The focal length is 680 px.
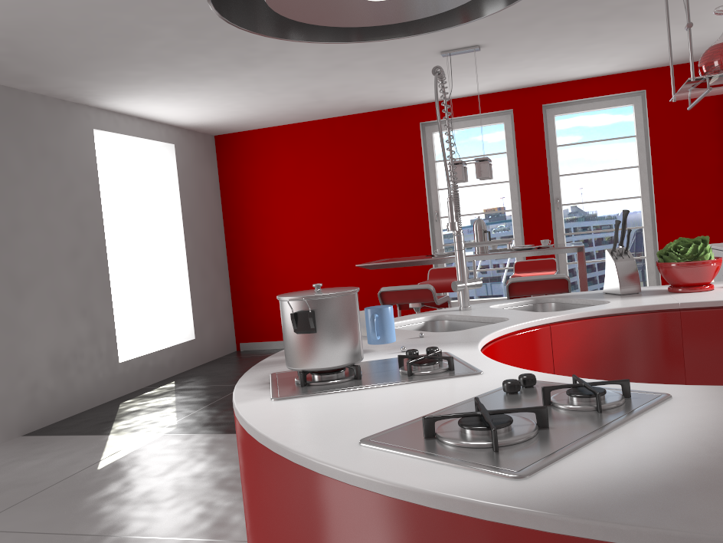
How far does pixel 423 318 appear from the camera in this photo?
2.57 m

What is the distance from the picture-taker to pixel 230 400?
551cm

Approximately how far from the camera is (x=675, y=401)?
1105mm

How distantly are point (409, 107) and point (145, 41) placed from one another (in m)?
3.61

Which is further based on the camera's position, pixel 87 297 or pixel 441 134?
pixel 87 297

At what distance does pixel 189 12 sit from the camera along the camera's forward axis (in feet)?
12.9

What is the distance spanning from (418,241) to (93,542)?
511 centimetres

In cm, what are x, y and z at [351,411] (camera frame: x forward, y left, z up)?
(125, 2, -26)

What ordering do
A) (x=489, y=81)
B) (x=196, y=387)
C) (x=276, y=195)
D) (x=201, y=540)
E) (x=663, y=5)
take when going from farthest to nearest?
(x=276, y=195), (x=489, y=81), (x=196, y=387), (x=663, y=5), (x=201, y=540)

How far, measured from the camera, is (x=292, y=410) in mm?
1298

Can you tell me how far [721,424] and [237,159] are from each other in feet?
24.7

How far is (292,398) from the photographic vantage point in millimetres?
1393

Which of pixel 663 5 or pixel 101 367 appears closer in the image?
pixel 663 5

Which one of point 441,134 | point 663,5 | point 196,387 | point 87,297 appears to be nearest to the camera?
point 441,134

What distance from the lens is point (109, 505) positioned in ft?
11.1

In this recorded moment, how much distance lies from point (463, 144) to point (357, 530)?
22.3 ft

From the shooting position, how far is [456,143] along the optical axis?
292 inches

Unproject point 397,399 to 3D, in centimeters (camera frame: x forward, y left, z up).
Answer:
(130, -7, -25)

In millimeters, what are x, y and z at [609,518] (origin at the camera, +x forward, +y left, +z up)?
(704, -257, -255)

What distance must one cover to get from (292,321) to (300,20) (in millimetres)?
631

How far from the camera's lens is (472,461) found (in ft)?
2.96

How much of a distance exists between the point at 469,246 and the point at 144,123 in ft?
16.7
